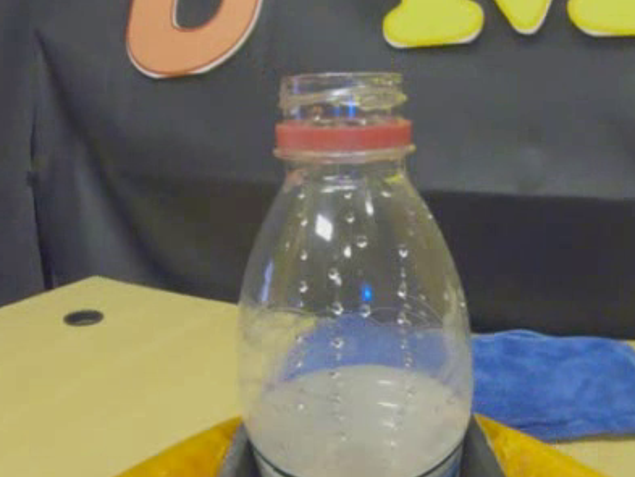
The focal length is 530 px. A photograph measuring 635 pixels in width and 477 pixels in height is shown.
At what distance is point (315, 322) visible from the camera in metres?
0.108

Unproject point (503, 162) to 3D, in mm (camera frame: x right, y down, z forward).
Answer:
(196, -92, 535)

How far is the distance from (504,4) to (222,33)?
368 mm

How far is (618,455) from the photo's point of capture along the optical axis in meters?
0.303

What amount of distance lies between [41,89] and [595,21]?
80.8 cm

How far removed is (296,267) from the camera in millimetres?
110

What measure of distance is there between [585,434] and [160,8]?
2.594 ft

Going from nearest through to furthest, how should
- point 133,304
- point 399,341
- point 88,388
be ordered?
point 399,341 < point 88,388 < point 133,304

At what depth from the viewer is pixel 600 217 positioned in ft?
1.618

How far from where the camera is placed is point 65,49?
76.2 centimetres

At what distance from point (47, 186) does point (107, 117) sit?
179mm

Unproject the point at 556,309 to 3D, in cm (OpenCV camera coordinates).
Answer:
(26.6, 9.0, 54.9)

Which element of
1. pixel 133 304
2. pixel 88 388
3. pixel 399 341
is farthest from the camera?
pixel 133 304

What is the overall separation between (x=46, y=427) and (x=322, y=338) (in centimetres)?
37.8

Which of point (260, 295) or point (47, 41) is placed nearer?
point (260, 295)

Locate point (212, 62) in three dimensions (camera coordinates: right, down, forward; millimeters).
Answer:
(-144, -269, 675)

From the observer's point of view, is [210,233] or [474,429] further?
[210,233]

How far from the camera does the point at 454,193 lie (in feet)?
1.856

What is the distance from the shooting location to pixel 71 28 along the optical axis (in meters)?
0.763

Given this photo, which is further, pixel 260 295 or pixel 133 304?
pixel 133 304

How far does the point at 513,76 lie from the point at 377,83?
475mm

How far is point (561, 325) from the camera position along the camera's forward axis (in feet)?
1.809

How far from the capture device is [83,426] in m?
0.376
